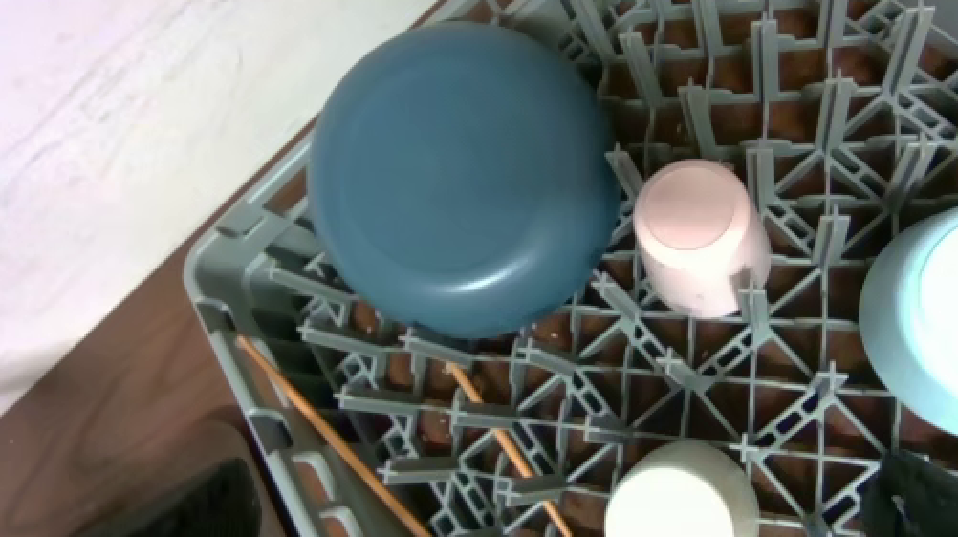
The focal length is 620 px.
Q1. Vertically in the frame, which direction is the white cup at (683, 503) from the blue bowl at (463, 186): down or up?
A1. Down.

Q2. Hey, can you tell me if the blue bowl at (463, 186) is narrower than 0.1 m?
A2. No.

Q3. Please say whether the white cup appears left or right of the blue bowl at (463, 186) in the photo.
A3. Right.

